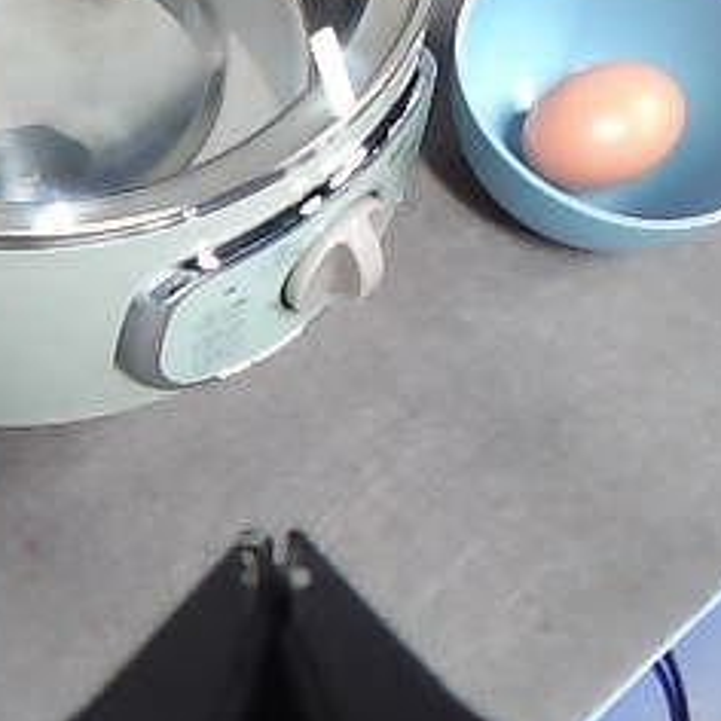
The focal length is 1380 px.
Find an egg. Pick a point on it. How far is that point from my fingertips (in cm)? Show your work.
Where the fingertips would meet: pixel (272, 577), depth ≈ 13.3 cm
Egg: pixel (606, 126), depth ≈ 47.2 cm
Ahead = object depth - fingertip depth = 47.2 - 13.3 = 33.9 cm
Right of the fingertips ≈ 11.4 cm
Down from the fingertips ≈ -8.5 cm
Distance = √(ahead² + right² + down²) = √(33.9² + 11.4² + (-8.5)²) = 36.8 cm
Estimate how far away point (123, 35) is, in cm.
46.6
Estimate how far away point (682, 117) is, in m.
0.49
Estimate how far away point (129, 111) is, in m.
0.46
